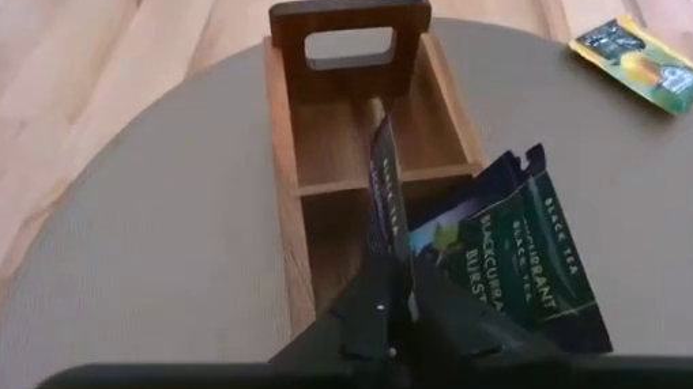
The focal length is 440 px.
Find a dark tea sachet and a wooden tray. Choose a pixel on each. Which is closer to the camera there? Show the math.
Dark tea sachet: pixel (497, 241), depth ≈ 13.6 cm
Wooden tray: pixel (330, 97), depth ≈ 22.0 cm
Depths: 13.6 < 22.0
Answer: dark tea sachet
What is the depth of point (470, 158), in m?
0.164
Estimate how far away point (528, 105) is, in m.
0.245
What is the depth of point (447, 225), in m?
0.152
